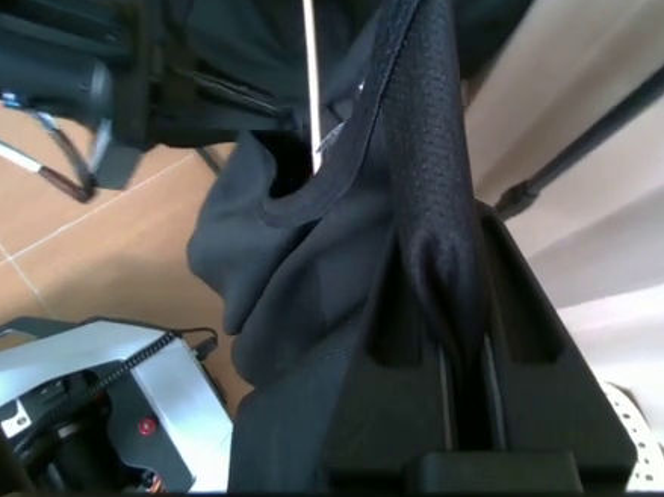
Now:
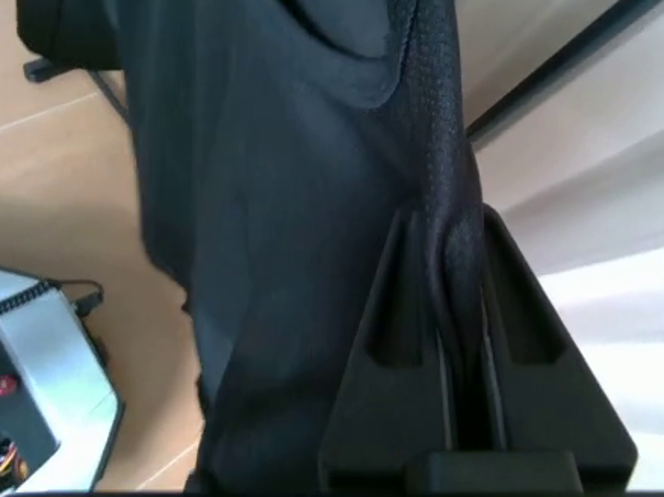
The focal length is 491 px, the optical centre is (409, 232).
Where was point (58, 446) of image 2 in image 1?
[194, 479]
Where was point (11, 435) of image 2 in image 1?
[155, 470]
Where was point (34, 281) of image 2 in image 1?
[161, 333]
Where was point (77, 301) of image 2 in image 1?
[197, 347]
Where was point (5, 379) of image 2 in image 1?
[146, 421]
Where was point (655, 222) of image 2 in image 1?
out of view
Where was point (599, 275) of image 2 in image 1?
out of view
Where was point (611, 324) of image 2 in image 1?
out of view
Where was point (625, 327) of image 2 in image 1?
out of view
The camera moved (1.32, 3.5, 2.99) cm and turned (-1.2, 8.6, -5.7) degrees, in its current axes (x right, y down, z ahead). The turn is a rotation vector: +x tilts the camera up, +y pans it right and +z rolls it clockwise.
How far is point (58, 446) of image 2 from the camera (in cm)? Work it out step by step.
In image 1: (194, 479)
Lens distortion: too large to triangulate
Depth by eye ≈ 79.6 cm
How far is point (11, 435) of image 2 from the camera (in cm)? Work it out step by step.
In image 1: (155, 470)
Lens distortion: too large to triangulate
Depth by eye ≈ 77.6 cm
